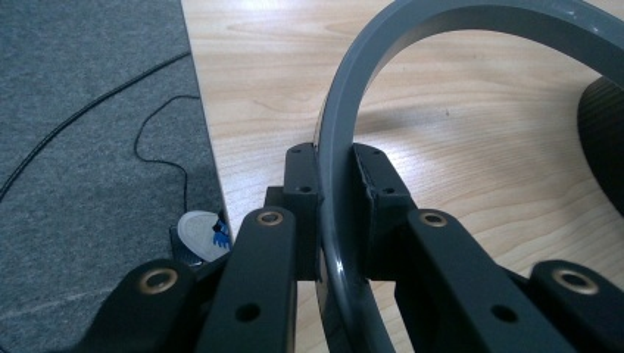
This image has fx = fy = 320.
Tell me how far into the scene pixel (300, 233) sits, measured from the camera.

8.3 cm from the camera.

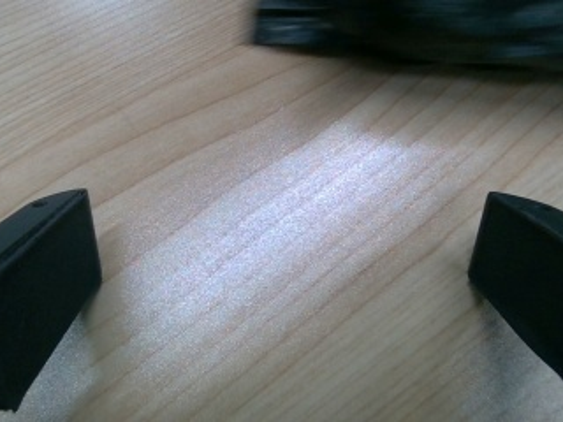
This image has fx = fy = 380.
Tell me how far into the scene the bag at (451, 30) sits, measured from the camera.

10.8 cm from the camera.

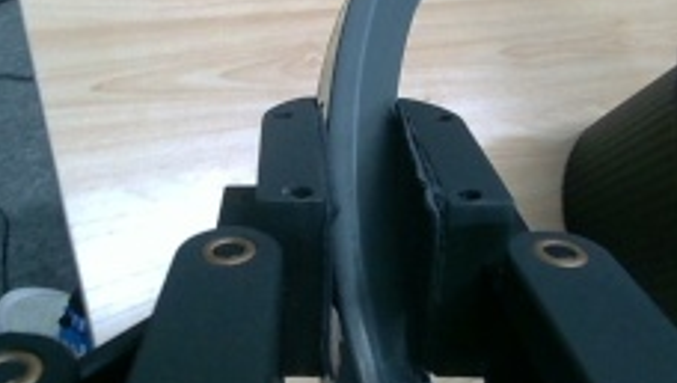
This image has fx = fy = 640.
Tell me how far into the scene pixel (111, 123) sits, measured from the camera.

34.4 cm from the camera.

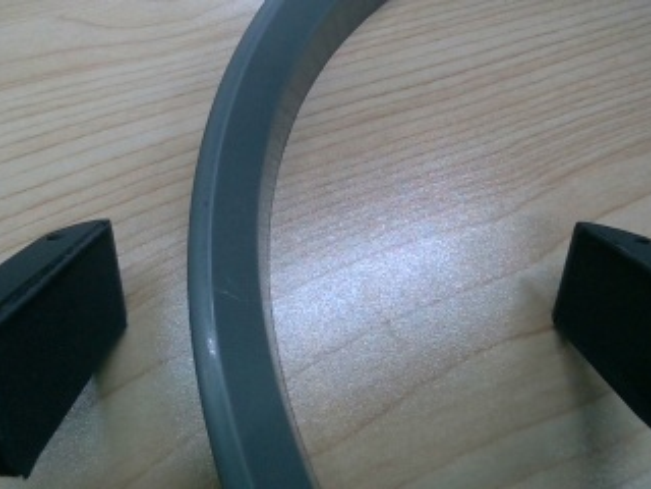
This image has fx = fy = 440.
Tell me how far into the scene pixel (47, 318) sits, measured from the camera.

6.2 cm from the camera.

